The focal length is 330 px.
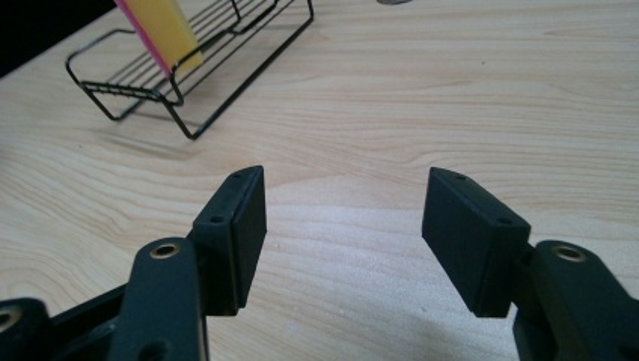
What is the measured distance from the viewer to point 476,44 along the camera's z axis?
243 mm

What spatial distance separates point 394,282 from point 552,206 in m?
0.079

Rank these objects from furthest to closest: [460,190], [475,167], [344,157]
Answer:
1. [344,157]
2. [475,167]
3. [460,190]

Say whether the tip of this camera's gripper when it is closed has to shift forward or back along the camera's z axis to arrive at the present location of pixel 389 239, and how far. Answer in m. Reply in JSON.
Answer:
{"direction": "forward", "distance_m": 0.043}

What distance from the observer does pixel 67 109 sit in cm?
35.3

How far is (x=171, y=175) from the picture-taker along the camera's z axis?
0.230m

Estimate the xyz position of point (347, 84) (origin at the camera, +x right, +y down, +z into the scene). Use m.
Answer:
(0.022, -0.073, 0.249)

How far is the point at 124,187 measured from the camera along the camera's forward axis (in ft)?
0.768

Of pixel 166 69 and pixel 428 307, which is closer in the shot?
pixel 428 307

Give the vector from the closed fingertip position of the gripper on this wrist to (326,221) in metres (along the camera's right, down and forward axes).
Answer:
(-0.005, 0.015, 0.059)

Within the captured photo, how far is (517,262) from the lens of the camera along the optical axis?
0.234 feet

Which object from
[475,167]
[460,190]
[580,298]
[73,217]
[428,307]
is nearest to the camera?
[580,298]

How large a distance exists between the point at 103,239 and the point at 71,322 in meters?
0.170

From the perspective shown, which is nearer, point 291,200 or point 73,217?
point 291,200

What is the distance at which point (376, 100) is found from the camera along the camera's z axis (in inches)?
8.99

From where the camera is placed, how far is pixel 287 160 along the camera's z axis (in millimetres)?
210

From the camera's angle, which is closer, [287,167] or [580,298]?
[580,298]

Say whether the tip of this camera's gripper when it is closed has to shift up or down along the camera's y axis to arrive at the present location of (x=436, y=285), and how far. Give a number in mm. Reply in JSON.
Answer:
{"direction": "down", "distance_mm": 38}

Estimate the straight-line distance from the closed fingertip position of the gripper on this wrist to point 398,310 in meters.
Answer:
0.057

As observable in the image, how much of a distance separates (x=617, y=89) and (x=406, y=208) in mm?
139

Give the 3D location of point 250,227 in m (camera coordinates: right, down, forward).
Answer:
(-0.018, 0.012, 0.085)

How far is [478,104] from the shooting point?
20.0cm

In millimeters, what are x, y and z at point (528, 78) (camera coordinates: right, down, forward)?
(132, -64, 205)

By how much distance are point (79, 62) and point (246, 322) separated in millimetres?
481

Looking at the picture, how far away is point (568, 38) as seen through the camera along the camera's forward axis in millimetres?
222

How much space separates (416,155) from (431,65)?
9.3 cm

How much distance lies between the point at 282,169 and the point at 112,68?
0.332 m
